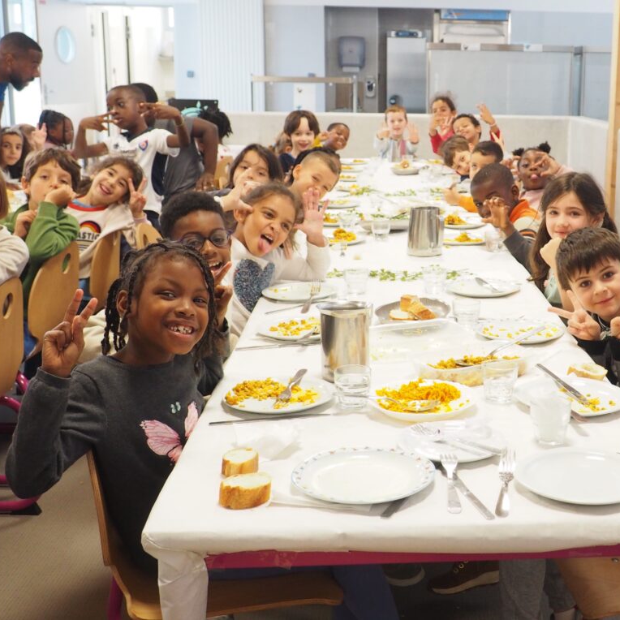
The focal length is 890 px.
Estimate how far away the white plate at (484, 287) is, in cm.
273.2
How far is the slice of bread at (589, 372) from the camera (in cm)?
193.4
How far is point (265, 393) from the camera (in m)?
1.81
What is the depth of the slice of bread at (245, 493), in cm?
133.7
